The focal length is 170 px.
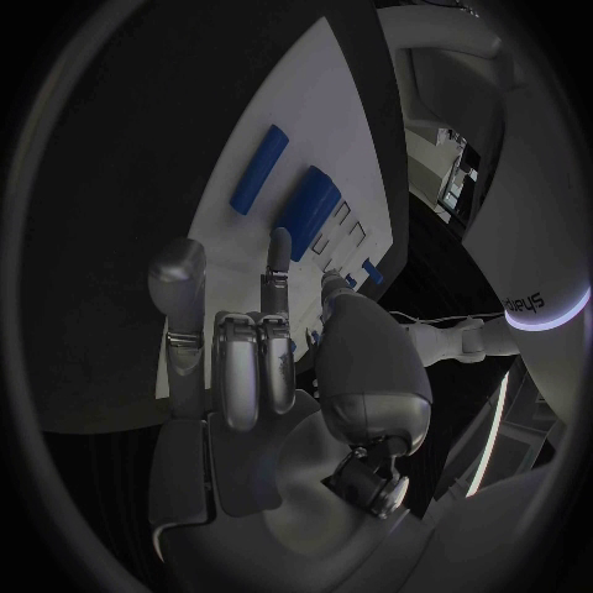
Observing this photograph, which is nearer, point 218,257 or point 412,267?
point 218,257

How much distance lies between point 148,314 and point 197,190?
10.3cm

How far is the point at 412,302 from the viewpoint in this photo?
45.13 inches

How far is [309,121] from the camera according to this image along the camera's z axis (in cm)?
9.8

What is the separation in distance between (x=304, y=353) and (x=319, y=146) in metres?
0.421

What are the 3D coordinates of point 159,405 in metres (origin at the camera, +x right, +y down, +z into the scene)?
(-0.233, 0.156, 0.214)

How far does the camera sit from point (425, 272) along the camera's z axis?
3.493ft

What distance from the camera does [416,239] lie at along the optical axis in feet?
3.566

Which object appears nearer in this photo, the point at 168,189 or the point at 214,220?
the point at 168,189

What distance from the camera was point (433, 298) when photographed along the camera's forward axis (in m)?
1.038

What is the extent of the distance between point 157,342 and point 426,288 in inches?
60.24

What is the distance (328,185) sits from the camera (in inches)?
4.29

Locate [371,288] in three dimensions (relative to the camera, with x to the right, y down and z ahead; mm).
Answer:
(236, -18, 463)

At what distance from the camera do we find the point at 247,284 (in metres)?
0.165

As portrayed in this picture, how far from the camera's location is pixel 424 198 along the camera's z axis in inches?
40.25

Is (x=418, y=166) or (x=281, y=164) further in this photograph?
(x=418, y=166)

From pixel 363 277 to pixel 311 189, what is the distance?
0.927 ft

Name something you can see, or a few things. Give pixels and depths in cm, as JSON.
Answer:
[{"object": "thick cylinder", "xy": [309, 210], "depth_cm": 11.6}]
